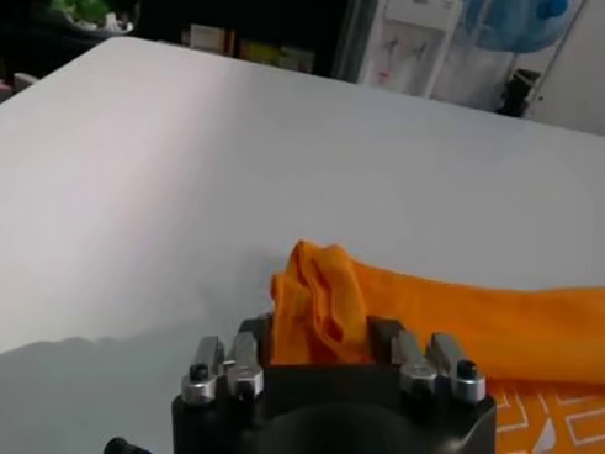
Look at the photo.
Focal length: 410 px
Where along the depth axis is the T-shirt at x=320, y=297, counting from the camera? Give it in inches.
10.0

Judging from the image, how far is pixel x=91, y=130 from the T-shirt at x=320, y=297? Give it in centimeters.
26.9

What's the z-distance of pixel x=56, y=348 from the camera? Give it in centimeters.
19.6

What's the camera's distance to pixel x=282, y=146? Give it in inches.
16.5

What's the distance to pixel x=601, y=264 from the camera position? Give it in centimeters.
36.2

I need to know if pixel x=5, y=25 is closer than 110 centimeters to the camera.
nope

